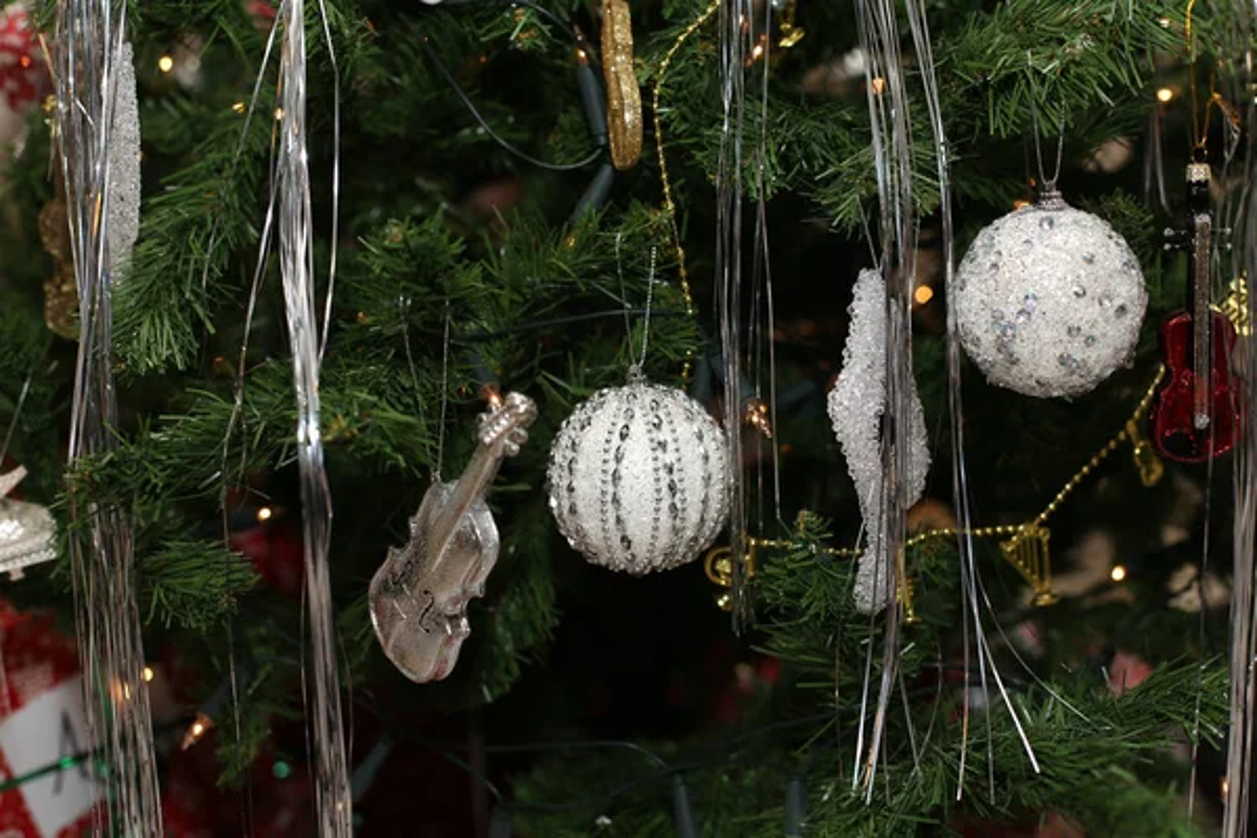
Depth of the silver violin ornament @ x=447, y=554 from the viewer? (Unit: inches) around 37.6 inches
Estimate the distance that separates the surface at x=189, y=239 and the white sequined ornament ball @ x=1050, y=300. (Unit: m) around 0.350 metres
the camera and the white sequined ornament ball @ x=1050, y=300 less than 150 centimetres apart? yes
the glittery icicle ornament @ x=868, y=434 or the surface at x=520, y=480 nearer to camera the glittery icicle ornament @ x=868, y=434
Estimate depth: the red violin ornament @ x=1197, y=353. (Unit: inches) around 38.5 inches
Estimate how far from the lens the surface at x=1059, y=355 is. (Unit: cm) around 93.7 centimetres
